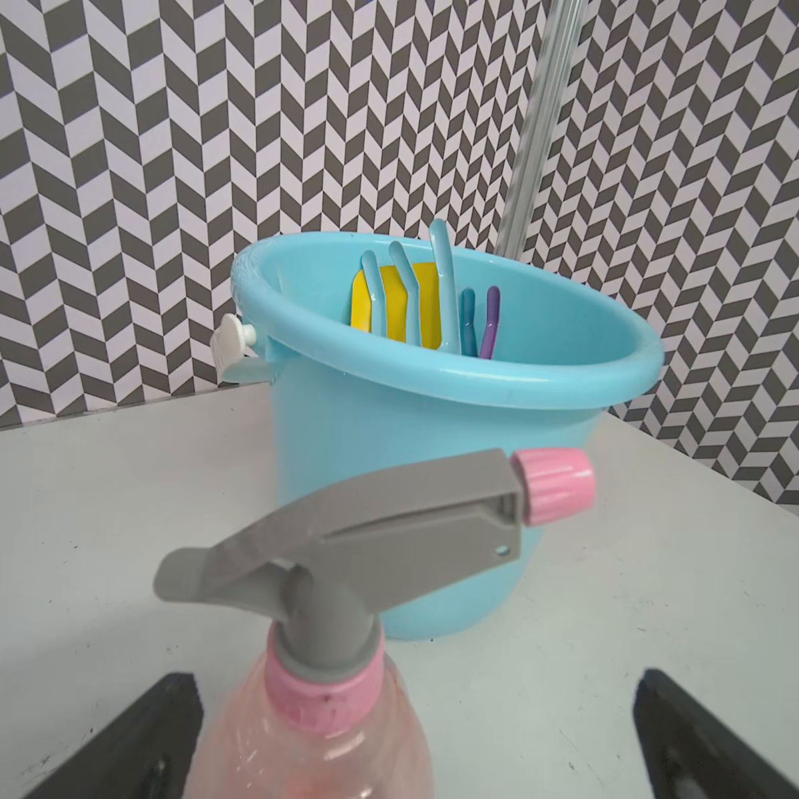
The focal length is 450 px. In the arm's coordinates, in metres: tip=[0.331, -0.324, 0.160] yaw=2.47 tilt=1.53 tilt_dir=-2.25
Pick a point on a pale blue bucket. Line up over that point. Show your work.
Pale blue bucket: pixel (406, 441)
Where the gripper would land: below the picture
Gap right in the picture ~ 0.010 m
Gap up in the picture ~ 0.098 m
Picture right, in the arm's axes = (cos(yaw), sin(yaw)) = (cos(2.47), sin(2.47)) = (-0.783, 0.622)
Picture up, in the arm's axes = (-sin(yaw), cos(yaw)) = (-0.622, -0.783)
Move = gap right * picture right + gap up * picture up = 0.010 * (-0.783, 0.622) + 0.098 * (-0.622, -0.783) = (-0.069, -0.071) m
New position = tip + move = (0.331, -0.324) + (-0.069, -0.071) = (0.262, -0.395) m
Distance to move = sqrt((-0.069)**2 + (-0.071)**2) = 0.099 m
Lined up already (within 0.02 m)? 0.099 >= 0.02, so no
